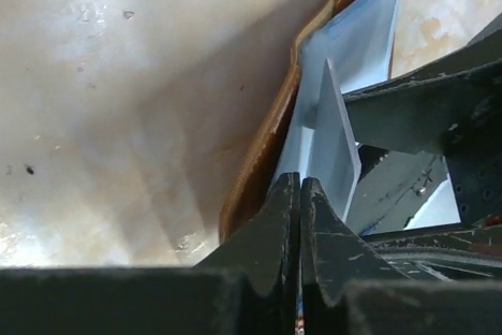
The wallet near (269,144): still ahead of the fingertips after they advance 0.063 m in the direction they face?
nope

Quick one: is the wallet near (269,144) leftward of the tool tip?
yep

